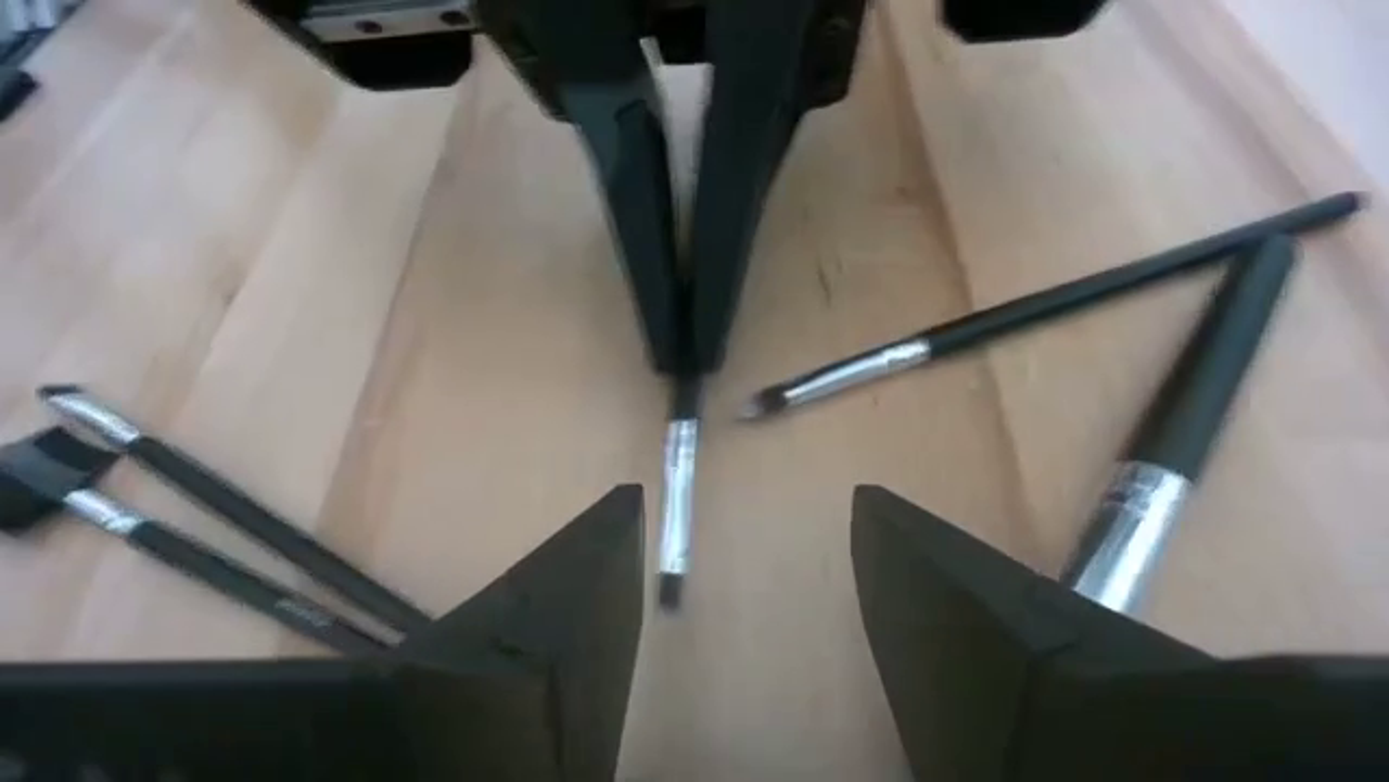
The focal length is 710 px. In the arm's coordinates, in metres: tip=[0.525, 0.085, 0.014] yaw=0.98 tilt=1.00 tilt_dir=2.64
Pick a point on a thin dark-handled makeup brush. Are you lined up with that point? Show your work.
Thin dark-handled makeup brush: pixel (1064, 300)
Where the gripper would land if lowered straight down: (764, 566)
Gap right in the image ≈ 0.065 m
Gap up in the image ≈ 0.053 m
Image right, in the arm's axes = (cos(yaw), sin(yaw)) = (cos(0.98), sin(0.98)) = (0.557, 0.830)
Image up, in the arm's axes = (-sin(yaw), cos(yaw)) = (-0.830, 0.557)
Move = gap right × image right + gap up × image up = 0.065 × (0.557, 0.830) + 0.053 × (-0.830, 0.557) = (-0.008, 0.083) m
Target = tip + move = (0.525, 0.085) + (-0.008, 0.083) = (0.517, 0.168) m
Distance to move = √((-0.008)² + 0.083²) = 0.083 m
Lined up (within 0.02 m)? 0.083 ≥ 0.02, so no
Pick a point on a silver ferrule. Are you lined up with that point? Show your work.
Silver ferrule: pixel (1144, 496)
Where the gripper would land if lowered straight down: (764, 566)
Gap right in the image ≈ 0.064 m
Gap up in the image ≈ 0.007 m
Image right, in the arm's axes = (cos(yaw), sin(yaw)) = (cos(0.98), sin(0.98)) = (0.557, 0.830)
Image up, in the arm's axes = (-sin(yaw), cos(yaw)) = (-0.830, 0.557)
Move = gap right × image right + gap up × image up = 0.064 × (0.557, 0.830) + 0.007 × (-0.830, 0.557) = (0.030, 0.057) m
Target = tip + move = (0.525, 0.085) + (0.030, 0.057) = (0.555, 0.142) m
Distance to move = √(0.030² + 0.057²) = 0.064 m
Lined up (within 0.02 m)? 0.064 ≥ 0.02, so no
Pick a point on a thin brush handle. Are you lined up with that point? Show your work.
Thin brush handle: pixel (157, 455)
Where the gripper would land if lowered straight down: (764, 566)
Gap right in the image ≈ -0.131 m
Gap up in the image ≈ 0.030 m
Image right, in the arm's axes = (cos(yaw), sin(yaw)) = (cos(0.98), sin(0.98)) = (0.557, 0.830)
Image up, in the arm's axes = (-sin(yaw), cos(yaw)) = (-0.830, 0.557)
Move = gap right × image right + gap up × image up = -0.131 × (0.557, 0.830) + 0.030 × (-0.830, 0.557) = (-0.098, -0.092) m
Target = tip + move = (0.525, 0.085) + (-0.098, -0.092) = (0.427, -0.007) m
Distance to move = √((-0.098)² + (-0.092)²) = 0.134 m
Lined up (within 0.02 m)? 0.134 ≥ 0.02, so no
